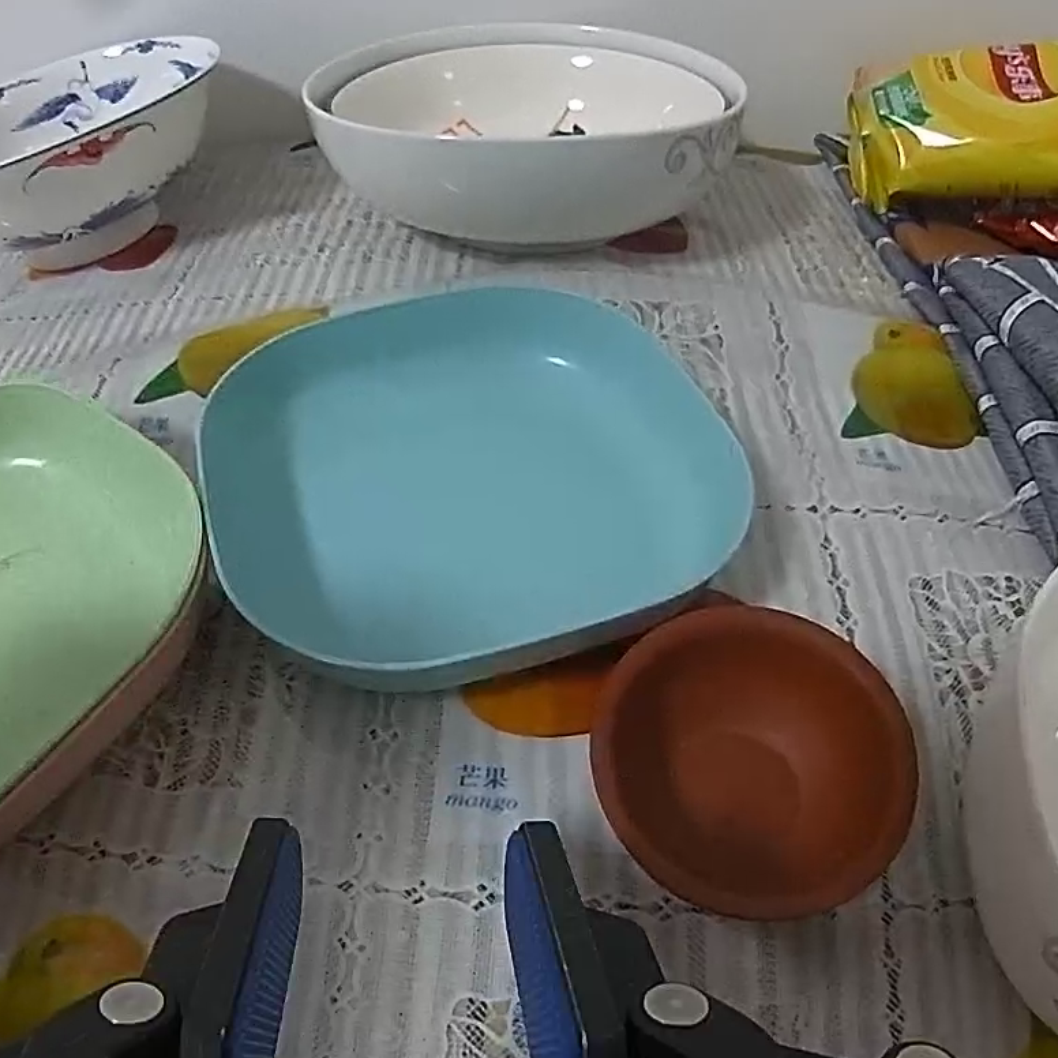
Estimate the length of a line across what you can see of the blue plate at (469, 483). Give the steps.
Real span ~ 14.6 cm
Edge pixels: (208, 538), (734, 428)
Span in the image = sqrt((734 - 208)**2 + (538 - 428)**2) = 537 px
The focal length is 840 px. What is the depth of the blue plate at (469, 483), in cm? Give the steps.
Distance from the camera = focal length * real span / span in the image = 840 * 14.6 / 537 = 22.8 cm
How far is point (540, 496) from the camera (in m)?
0.240
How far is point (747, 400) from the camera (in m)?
0.263
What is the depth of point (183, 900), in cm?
18.6
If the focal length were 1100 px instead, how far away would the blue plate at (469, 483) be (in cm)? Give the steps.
Distance from the camera = focal length * real span / span in the image = 1100 * 14.6 / 537 = 29.9 cm
